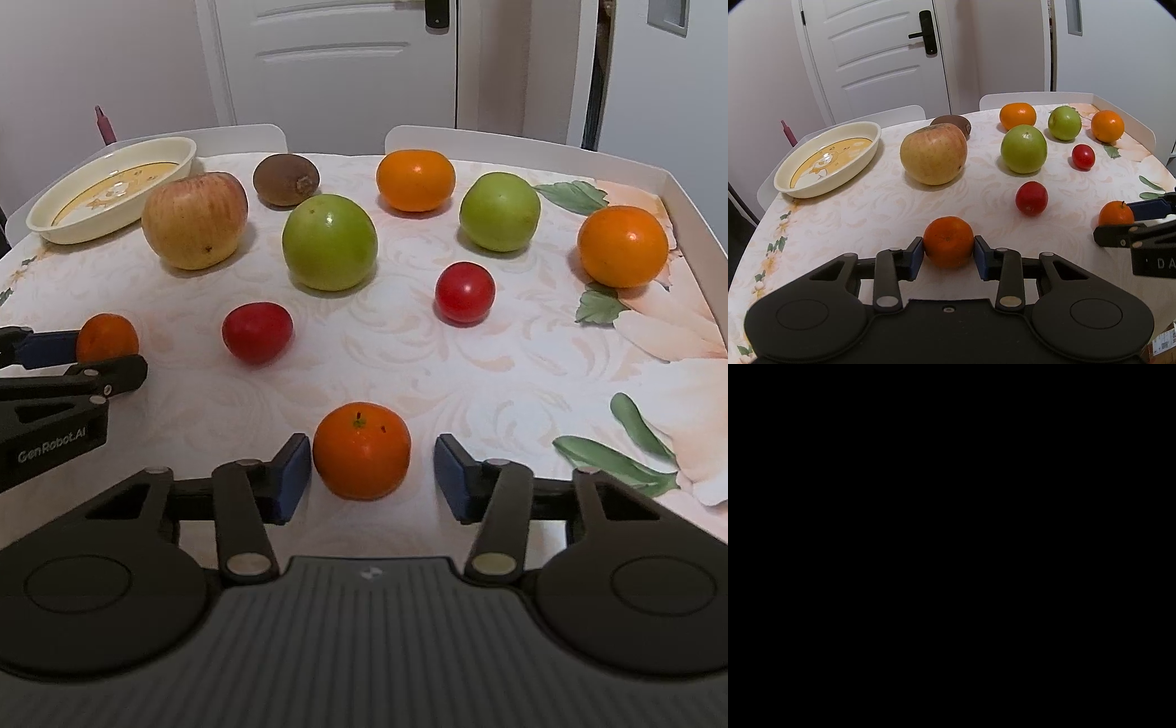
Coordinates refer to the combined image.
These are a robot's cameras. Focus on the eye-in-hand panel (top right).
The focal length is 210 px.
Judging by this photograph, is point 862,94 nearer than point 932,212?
No

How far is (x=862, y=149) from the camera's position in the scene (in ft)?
1.073

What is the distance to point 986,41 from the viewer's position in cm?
73.6

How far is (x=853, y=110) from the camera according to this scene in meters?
1.154

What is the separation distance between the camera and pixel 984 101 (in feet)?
1.195

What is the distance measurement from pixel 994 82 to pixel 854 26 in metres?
0.864

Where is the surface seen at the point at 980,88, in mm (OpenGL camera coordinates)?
(187, 625, -1118)

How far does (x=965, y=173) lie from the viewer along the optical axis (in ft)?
0.805

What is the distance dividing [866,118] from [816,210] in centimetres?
21.3

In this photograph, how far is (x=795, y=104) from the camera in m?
0.842

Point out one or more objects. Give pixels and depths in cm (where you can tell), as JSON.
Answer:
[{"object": "large yellow-red apple", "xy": [934, 155], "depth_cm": 19.7}, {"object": "white door", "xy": [874, 56], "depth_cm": 95.2}, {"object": "kiwi", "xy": [960, 123]}, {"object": "dark orange tangerine", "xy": [948, 242], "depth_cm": 13.6}, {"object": "cream oval dish", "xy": [827, 160], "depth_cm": 32.0}]

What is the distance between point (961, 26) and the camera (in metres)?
0.878

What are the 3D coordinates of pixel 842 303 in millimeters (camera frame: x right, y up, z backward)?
(-34, -35, -55)

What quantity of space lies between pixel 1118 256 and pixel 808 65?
151.2 cm

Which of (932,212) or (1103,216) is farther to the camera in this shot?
(932,212)

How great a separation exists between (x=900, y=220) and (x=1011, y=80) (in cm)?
63.9

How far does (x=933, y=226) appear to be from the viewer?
14.7cm

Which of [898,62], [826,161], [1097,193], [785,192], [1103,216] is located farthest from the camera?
[898,62]
